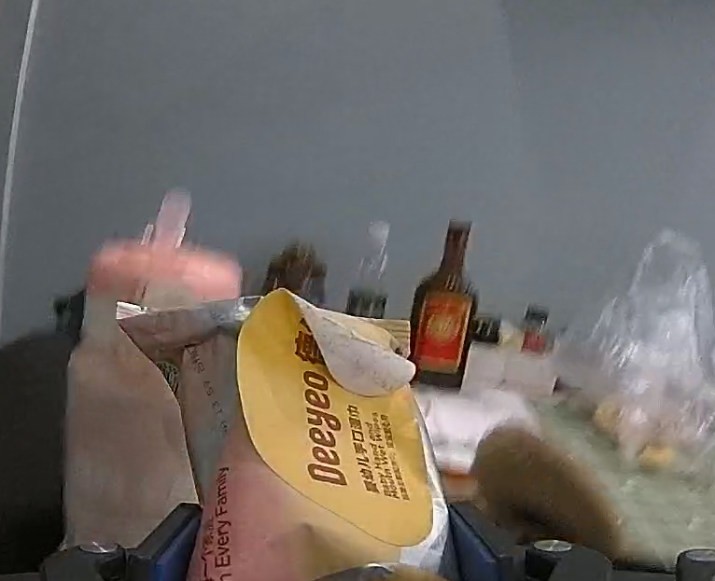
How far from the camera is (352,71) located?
113.3 cm

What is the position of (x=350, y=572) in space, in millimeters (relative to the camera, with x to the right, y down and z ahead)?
(-1, 49, 115)

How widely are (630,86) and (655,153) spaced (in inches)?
5.03

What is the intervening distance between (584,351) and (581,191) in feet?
1.220

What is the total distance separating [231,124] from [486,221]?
45.9cm

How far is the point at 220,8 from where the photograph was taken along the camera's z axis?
1114mm

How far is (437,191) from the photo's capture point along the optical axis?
1165mm

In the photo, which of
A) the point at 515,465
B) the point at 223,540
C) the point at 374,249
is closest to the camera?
the point at 223,540

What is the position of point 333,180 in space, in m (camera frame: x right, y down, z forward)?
(-0.039, -0.184, 1.158)

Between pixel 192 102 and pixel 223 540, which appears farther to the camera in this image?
pixel 192 102

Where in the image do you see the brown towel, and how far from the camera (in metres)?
[544, 485], 0.202 metres

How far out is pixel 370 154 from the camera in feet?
3.786

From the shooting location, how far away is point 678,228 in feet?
3.872

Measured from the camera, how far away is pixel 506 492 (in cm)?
20.9

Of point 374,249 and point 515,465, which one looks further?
point 374,249

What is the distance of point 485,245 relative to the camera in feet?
3.871

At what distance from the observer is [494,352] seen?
1.116 metres

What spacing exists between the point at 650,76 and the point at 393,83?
1.530 ft
